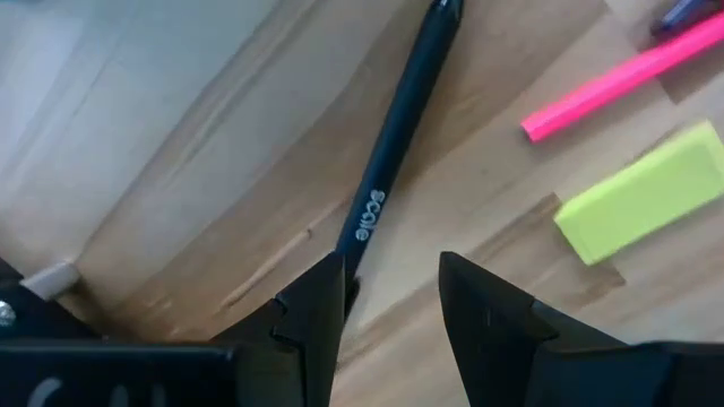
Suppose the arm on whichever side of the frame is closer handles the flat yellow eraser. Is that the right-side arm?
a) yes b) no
a)

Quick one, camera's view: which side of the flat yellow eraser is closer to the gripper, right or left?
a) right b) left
b)

